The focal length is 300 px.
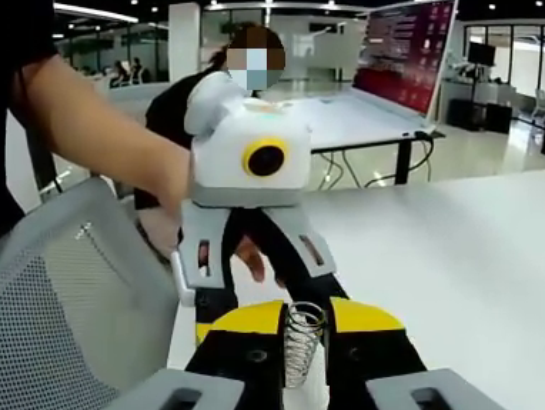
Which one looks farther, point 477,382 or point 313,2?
point 313,2

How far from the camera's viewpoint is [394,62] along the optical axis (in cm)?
53.7

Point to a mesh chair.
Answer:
[43,332]

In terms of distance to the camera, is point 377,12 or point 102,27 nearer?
point 377,12

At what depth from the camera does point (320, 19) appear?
481.5cm

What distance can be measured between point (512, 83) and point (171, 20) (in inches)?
267.35

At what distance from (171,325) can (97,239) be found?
13.1 centimetres

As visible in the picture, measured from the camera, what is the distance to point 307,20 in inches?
191.41

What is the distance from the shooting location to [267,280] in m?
0.382

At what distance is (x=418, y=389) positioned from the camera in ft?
0.177

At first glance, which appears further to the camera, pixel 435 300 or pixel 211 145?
pixel 435 300

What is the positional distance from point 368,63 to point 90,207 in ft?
2.166

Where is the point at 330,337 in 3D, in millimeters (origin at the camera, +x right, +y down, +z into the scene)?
(17, 42, 87)

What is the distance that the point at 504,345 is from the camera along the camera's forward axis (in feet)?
0.767

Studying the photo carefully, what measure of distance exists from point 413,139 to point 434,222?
15.1cm

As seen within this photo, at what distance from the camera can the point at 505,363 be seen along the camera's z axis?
21.3 cm

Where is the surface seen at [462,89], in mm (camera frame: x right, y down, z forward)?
(3196, -1881, 4092)

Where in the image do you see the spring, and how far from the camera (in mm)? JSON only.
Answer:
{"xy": [301, 345], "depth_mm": 116}

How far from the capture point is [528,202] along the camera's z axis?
1.637 feet
